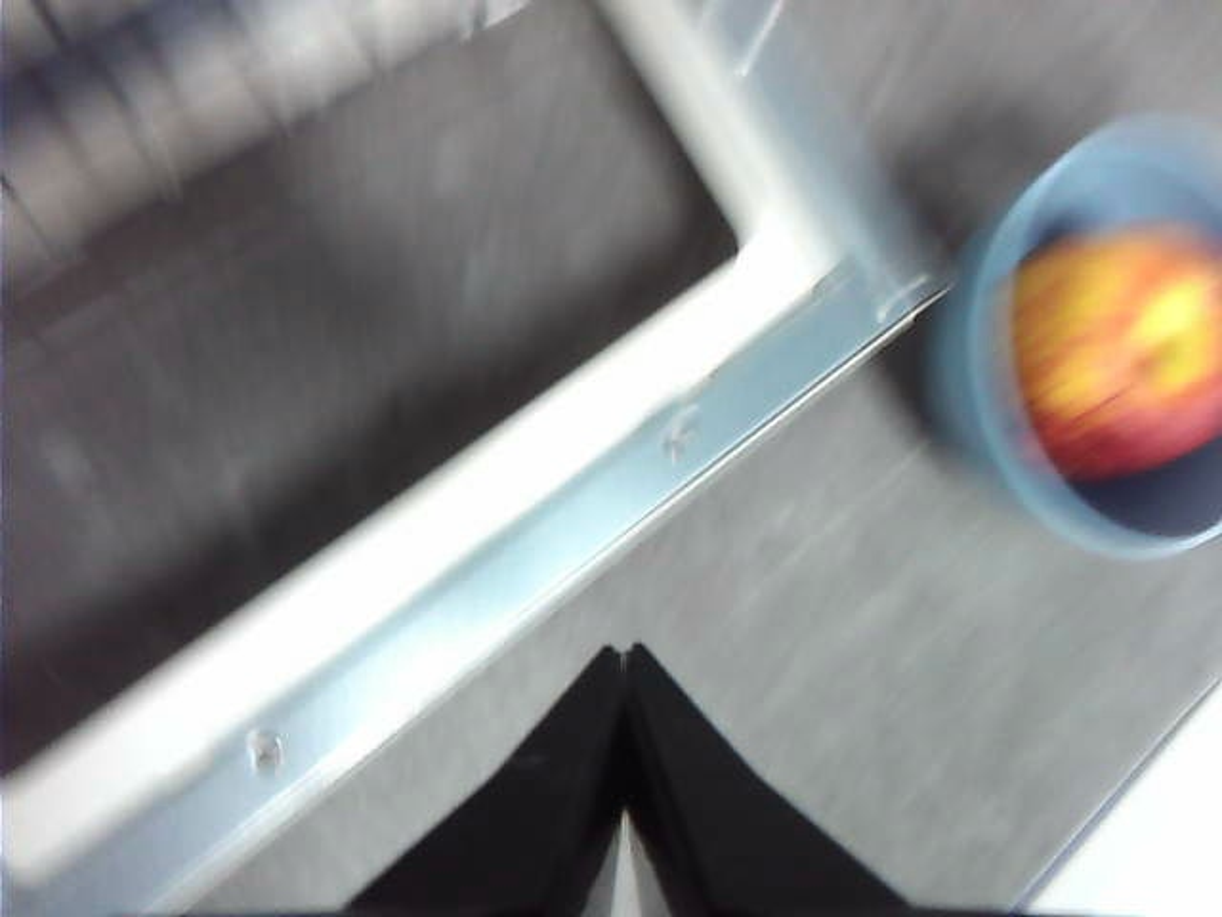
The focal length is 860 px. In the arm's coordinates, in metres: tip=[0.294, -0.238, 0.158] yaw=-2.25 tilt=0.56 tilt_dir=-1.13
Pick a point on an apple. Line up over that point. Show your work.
Apple: at (1117, 352)
Spot straight below the gripper: (530, 634)
Gap right in the picture ~ 0.159 m
Gap up in the picture ~ 0.074 m
Picture right, in the arm's axes = (cos(yaw), sin(yaw)) = (cos(-2.25), sin(-2.25)) = (-0.628, -0.778)
Picture up, in the arm's axes = (-sin(yaw), cos(yaw)) = (0.778, -0.628)
Move = gap right * picture right + gap up * picture up = 0.159 * (-0.628, -0.778) + 0.074 * (0.778, -0.628) = (-0.042, -0.170) m
New position = tip + move = (0.294, -0.238) + (-0.042, -0.170) = (0.252, -0.408) m
Length of the move = sqrt((-0.042)**2 + (-0.170)**2) = 0.175 m
Already lined up (within 0.02 m)? 0.175 >= 0.02, so no
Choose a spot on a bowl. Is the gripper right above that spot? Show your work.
Bowl: at (984, 409)
Spot straight below the gripper: (530, 634)
Gap right in the picture ~ 0.127 m
Gap up in the picture ~ 0.060 m
Picture right, in the arm's axes = (cos(yaw), sin(yaw)) = (cos(-2.25), sin(-2.25)) = (-0.628, -0.778)
Picture up, in the arm's axes = (-sin(yaw), cos(yaw)) = (0.778, -0.628)
Move = gap right * picture right + gap up * picture up = 0.127 * (-0.628, -0.778) + 0.060 * (0.778, -0.628) = (-0.033, -0.136) m
New position = tip + move = (0.294, -0.238) + (-0.033, -0.136) = (0.261, -0.374) m
Length of the move = sqrt((-0.033)**2 + (-0.136)**2) = 0.140 m
Lined up (within 0.02 m)? 0.140 >= 0.02, so no
